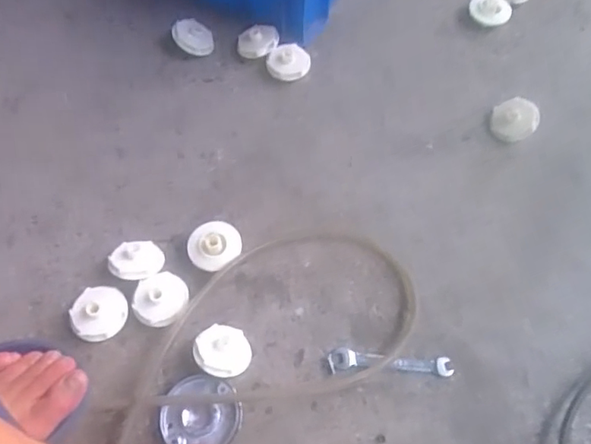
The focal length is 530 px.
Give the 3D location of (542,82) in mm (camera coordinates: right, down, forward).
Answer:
(327, -185, 704)

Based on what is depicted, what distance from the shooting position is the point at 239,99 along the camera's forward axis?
677mm

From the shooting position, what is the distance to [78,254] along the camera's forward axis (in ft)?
1.891

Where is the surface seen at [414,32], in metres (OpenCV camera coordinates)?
(0.167, -0.267, 0.746)

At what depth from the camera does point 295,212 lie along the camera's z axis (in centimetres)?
60.6

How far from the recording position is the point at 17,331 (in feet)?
1.740

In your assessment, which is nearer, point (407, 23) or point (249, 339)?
point (249, 339)

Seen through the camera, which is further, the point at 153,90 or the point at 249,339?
the point at 153,90

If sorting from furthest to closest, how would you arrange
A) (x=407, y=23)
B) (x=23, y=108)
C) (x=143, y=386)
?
(x=407, y=23) → (x=23, y=108) → (x=143, y=386)

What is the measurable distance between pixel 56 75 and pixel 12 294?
0.301 meters

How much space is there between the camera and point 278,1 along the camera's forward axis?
0.668m

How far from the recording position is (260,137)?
2.127 feet

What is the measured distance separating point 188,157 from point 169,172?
2.9 centimetres

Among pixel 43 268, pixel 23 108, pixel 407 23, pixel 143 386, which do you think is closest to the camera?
pixel 143 386

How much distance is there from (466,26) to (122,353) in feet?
2.023

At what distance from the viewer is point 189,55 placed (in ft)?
2.267

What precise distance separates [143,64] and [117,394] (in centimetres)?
42.3

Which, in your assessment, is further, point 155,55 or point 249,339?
point 155,55

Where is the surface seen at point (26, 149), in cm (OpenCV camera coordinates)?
(-32.7, -8.8, 64.3)

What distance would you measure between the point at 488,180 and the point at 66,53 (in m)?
0.575

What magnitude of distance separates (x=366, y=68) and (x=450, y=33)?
0.136 metres

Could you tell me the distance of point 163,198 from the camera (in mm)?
612

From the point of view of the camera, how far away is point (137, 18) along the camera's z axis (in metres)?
0.744
